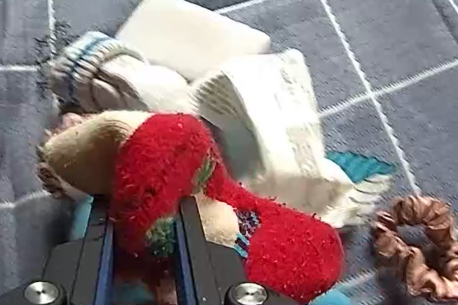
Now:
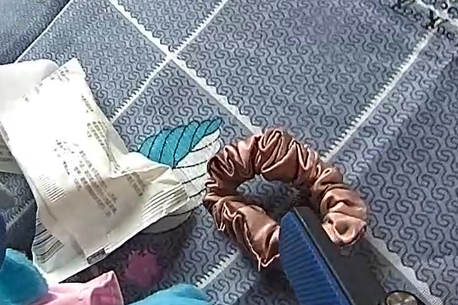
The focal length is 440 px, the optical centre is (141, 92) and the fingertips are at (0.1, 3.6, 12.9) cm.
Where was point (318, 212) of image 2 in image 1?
[440, 268]
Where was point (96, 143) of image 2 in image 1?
[316, 143]
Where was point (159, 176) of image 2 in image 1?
[348, 192]
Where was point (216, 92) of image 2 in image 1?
[397, 144]
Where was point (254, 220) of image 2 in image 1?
[417, 260]
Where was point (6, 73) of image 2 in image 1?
[214, 22]
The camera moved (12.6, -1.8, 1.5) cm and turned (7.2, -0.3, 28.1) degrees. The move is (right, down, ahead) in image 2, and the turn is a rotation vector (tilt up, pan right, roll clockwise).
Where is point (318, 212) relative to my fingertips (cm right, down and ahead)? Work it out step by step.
Match in image 1: (440, 268)
Lens distortion: too large to triangulate
Estimated depth: about 16.3 cm
Right of the camera: about 7.2 cm
Down from the camera: about 4.9 cm
From the fingertips = (right, down, depth) - fingertips = (7.2, 4.9, 16.3) - (0.1, 3.6, 12.9) = (7.1, 1.3, 3.4) cm
Between the fingers? no
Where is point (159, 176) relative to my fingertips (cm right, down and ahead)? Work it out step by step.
Match in image 1: (348, 192)
Lens distortion: too large to triangulate
Estimated depth: about 20.1 cm
Right of the camera = (x - centre x) * depth / focal length = (159 - 141) * 20.1 / 440 = 0.8 cm
Down from the camera = (y - centre y) * depth / focal length = (176 - 92) * 20.1 / 440 = 3.8 cm
From the fingertips = (right, down, depth) - fingertips = (0.8, 3.8, 20.1) - (0.1, 3.6, 12.9) = (0.7, 0.2, 7.2) cm
Between the fingers? no
